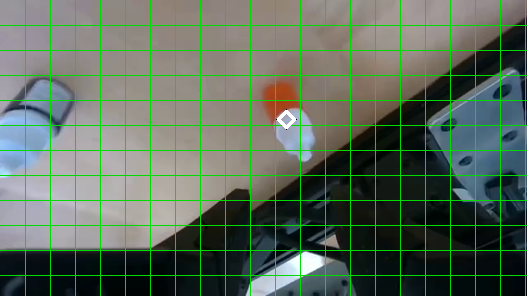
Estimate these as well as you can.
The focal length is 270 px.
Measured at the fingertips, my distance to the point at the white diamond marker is 37 mm.
